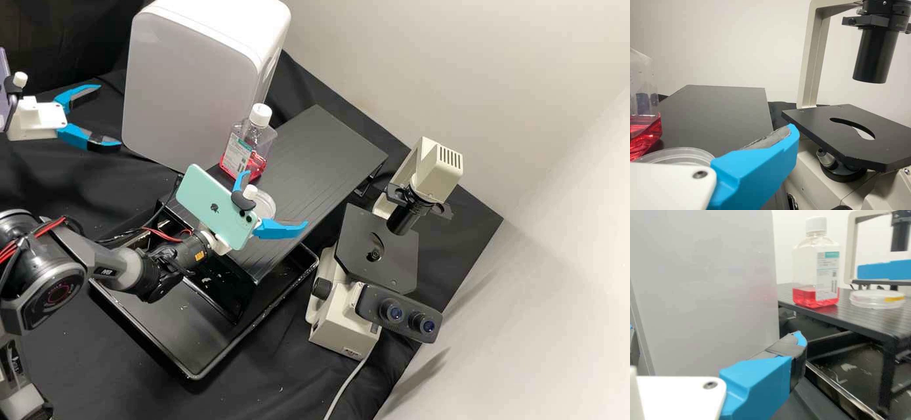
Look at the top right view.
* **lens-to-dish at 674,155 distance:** 224 mm
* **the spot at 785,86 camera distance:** 1120 mm
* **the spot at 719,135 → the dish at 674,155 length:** 90 mm
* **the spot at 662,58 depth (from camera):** 1059 mm
